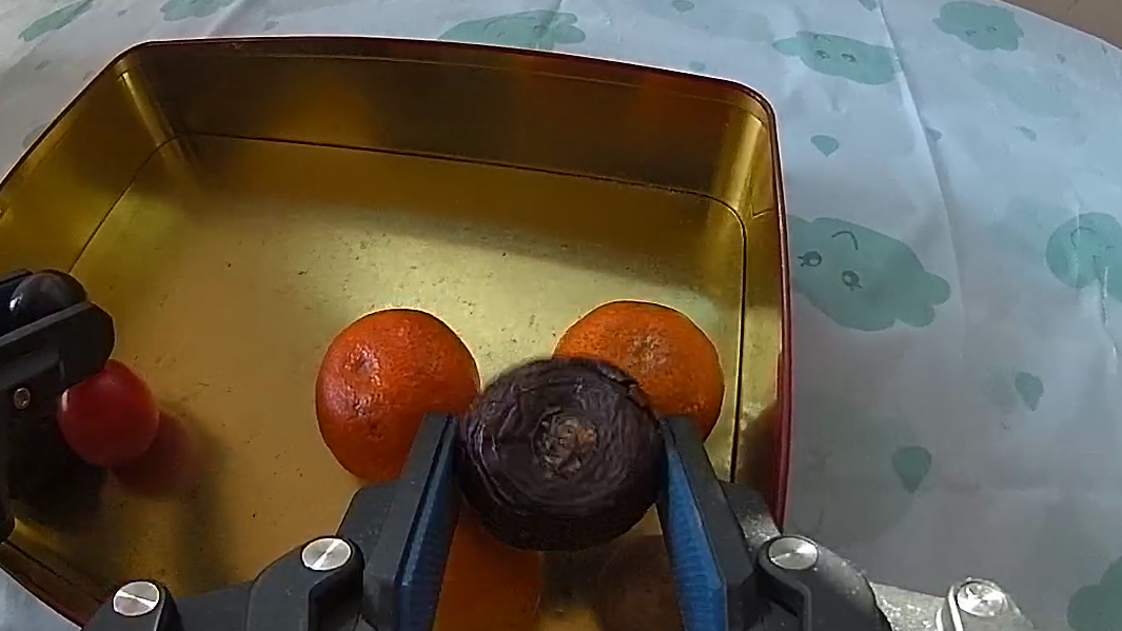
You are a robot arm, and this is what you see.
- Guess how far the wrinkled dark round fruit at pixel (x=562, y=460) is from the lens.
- 10.2 cm.
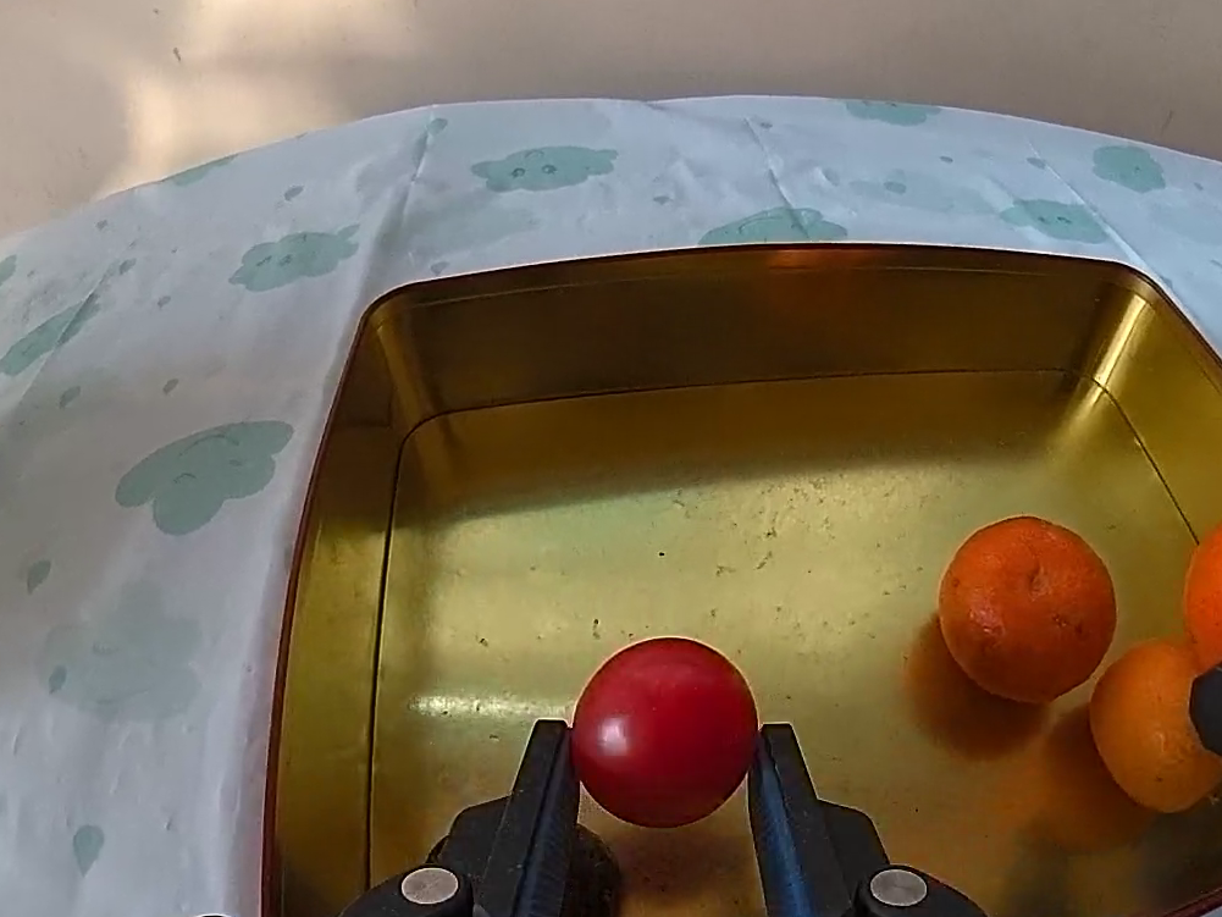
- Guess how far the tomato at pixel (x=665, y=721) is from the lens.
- 10.5 cm.
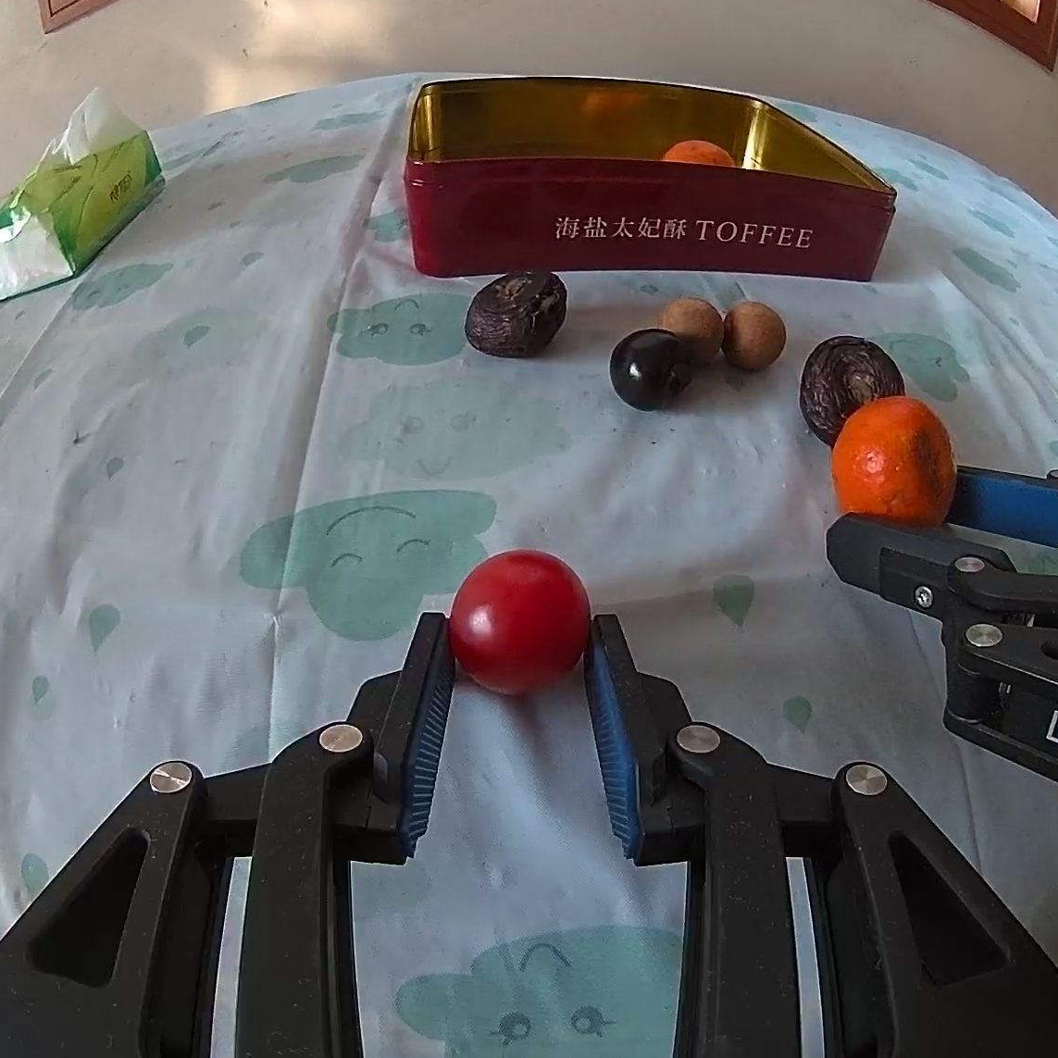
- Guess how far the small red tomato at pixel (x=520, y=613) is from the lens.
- 10.5 cm.
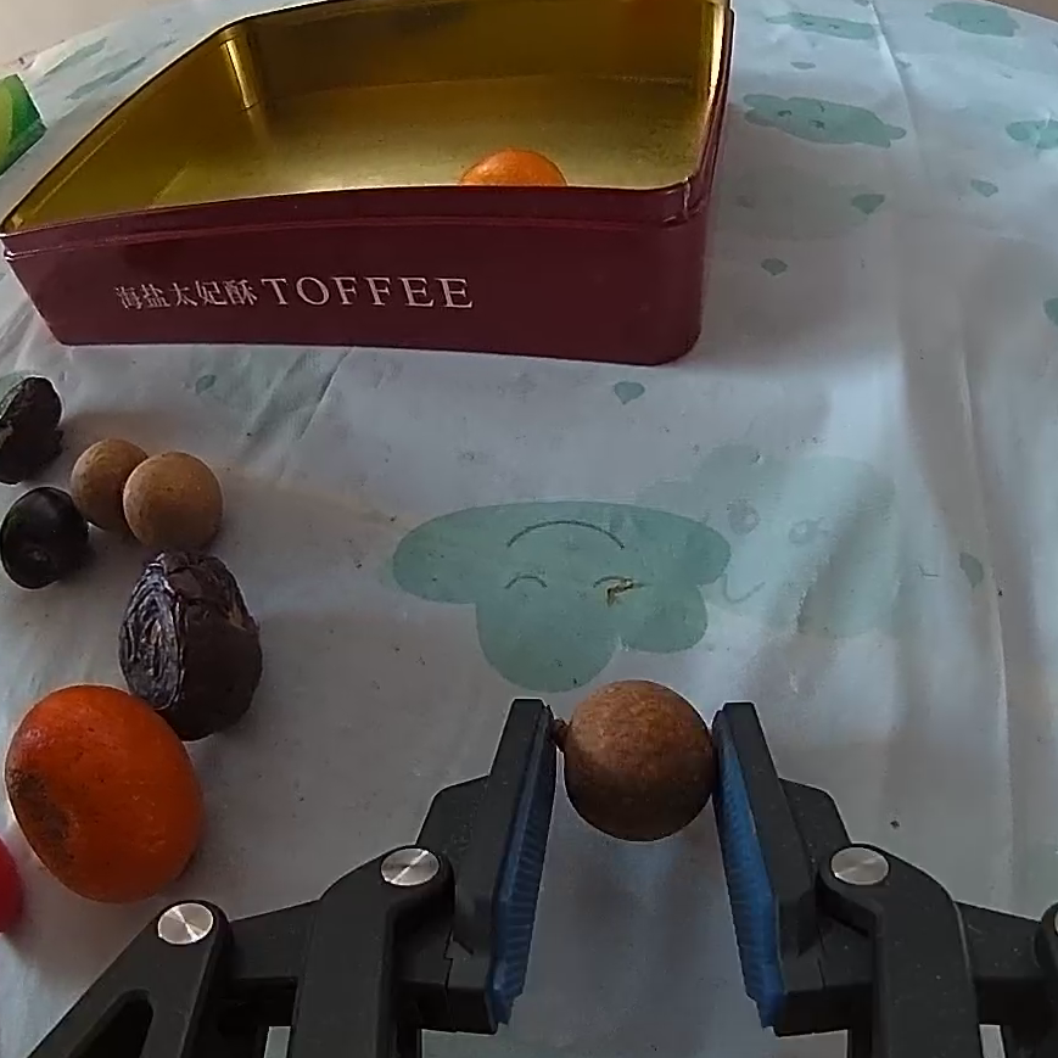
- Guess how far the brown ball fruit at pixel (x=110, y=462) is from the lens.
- 15.0 cm.
